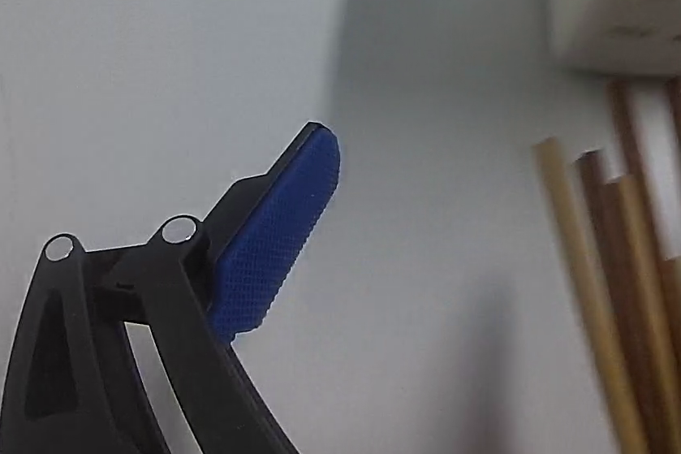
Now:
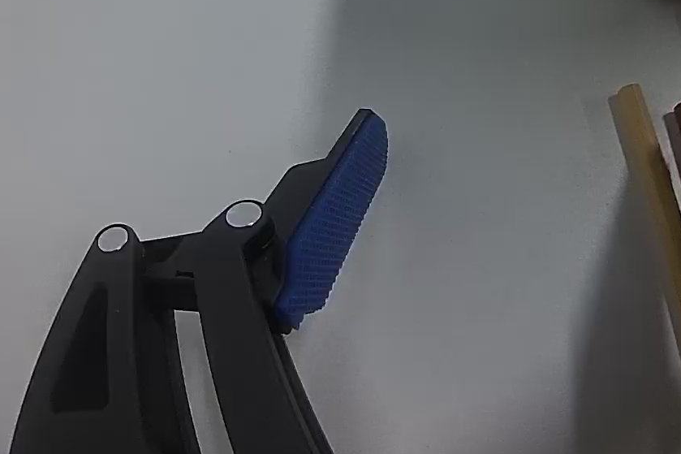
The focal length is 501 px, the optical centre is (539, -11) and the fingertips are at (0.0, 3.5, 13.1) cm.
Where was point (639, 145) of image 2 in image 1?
[555, 188]
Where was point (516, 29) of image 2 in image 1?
[466, 91]
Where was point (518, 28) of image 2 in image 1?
[468, 90]
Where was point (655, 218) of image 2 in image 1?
[568, 251]
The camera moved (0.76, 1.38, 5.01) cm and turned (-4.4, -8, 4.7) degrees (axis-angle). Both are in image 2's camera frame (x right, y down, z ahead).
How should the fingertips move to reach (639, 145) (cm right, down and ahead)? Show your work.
In image 1: (555, 188)
Lens distortion: too large to triangulate
Estimated depth ~ 12.0 cm
Right of the camera ~ 2.5 cm
Down from the camera ~ 3.9 cm
Offset = (right, down, depth) - fingertips = (2.5, 3.9, 12.0) - (0.0, 3.5, 13.1) = (2.5, 0.4, -1.1) cm
Between the fingers? maybe
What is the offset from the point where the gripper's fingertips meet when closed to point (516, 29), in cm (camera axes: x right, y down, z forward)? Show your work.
In image 1: (466, 91)
Lens distortion: too large to triangulate
Estimated depth ~ 14.0 cm
Right of the camera = (x - centre x) * depth / focal length = (516 - 539) * 14.0 / 501 = -0.6 cm
Down from the camera = (y - centre y) * depth / focal length = (29 - (-11)) * 14.0 / 501 = 1.1 cm
Offset = (right, down, depth) - fingertips = (-0.6, 1.1, 14.0) - (0.0, 3.5, 13.1) = (-0.6, -2.4, 0.9) cm
Between the fingers? no
